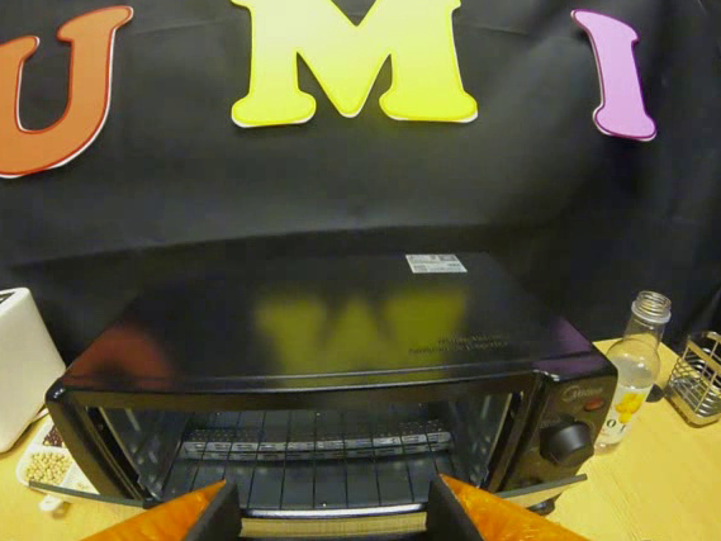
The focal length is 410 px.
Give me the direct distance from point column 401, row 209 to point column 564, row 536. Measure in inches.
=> Around 21.2 inches, point to point.
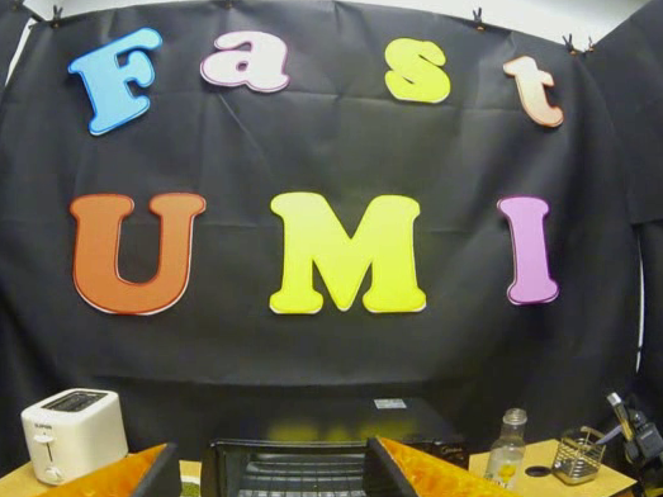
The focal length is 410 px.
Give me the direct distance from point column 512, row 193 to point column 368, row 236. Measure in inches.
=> Around 17.3 inches, point to point.
